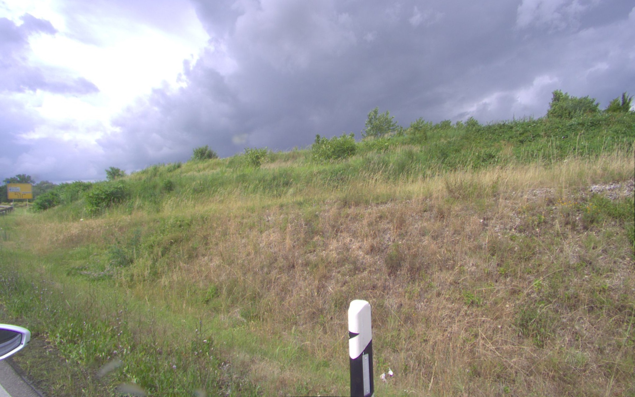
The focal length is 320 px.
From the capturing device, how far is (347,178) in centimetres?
1551

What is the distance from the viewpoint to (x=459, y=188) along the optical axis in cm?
720

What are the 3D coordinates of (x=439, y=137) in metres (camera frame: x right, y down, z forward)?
(7.78, -4.12, 20.87)

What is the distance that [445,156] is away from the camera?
580 inches

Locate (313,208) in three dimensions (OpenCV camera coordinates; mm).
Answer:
(-111, 88, 8392)

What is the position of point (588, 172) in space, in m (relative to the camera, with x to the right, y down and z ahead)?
(5.23, -0.60, 6.27)

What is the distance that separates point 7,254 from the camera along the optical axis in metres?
9.82

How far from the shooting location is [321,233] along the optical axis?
7.23m

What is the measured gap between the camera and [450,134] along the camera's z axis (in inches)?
799

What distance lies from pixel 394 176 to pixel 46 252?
541 inches

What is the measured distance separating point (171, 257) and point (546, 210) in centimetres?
852

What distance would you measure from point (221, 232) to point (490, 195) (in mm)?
6627

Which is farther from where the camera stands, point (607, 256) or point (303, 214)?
point (303, 214)

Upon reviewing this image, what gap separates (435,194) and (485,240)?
1.84 m

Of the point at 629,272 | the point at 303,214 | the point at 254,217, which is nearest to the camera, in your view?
the point at 629,272

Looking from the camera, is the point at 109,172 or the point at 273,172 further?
the point at 109,172

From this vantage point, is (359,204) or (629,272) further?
(359,204)

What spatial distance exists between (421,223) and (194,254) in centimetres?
572

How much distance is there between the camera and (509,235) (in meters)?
5.37

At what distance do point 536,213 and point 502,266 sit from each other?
1.39m

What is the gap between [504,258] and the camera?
4949mm

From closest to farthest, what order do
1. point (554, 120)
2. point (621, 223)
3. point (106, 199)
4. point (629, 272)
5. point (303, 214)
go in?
1. point (629, 272)
2. point (621, 223)
3. point (303, 214)
4. point (554, 120)
5. point (106, 199)

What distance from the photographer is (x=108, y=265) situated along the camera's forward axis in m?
8.28
